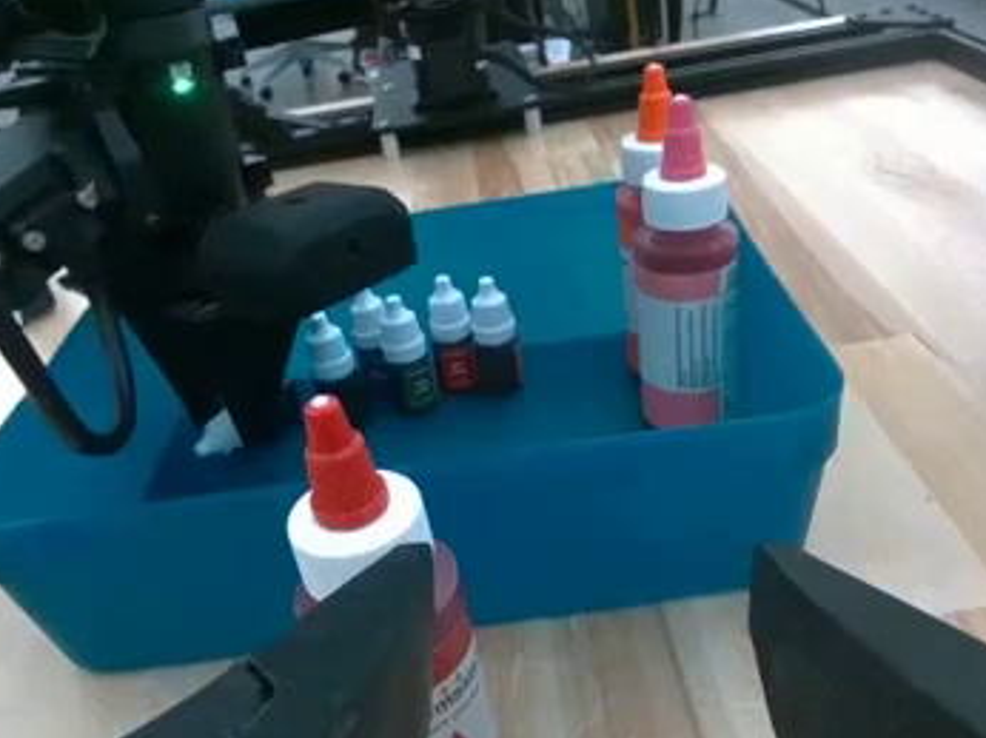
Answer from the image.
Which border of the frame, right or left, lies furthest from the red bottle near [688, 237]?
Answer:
left
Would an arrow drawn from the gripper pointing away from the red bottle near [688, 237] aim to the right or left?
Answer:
left
